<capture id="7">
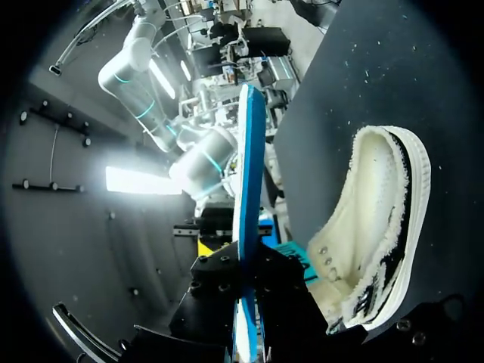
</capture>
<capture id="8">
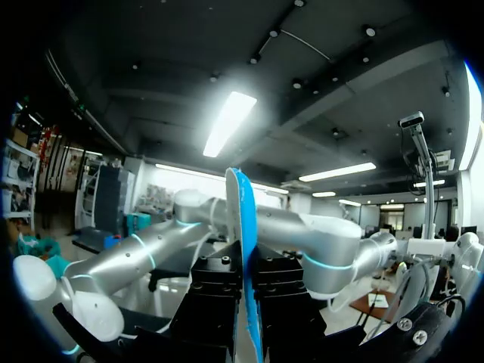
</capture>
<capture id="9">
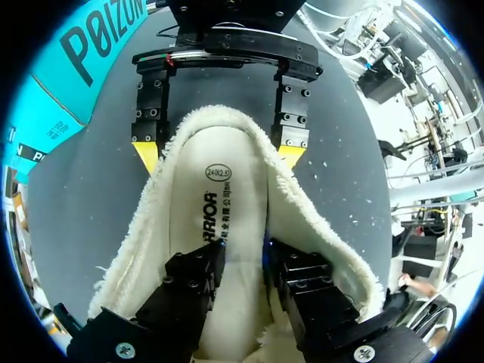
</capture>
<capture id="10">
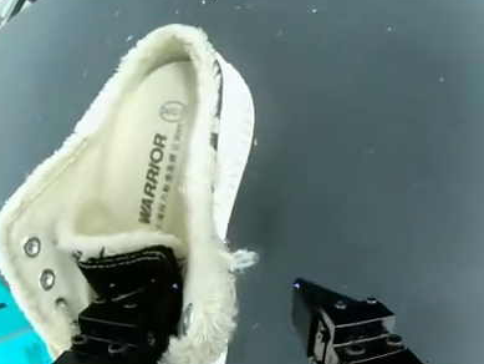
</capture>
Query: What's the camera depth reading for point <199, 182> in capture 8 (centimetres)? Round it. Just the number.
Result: 504
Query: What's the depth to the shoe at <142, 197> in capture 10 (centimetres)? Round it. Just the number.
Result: 11
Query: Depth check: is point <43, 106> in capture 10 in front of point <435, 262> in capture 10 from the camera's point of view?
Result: nope
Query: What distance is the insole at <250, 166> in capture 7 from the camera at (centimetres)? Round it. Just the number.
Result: 8
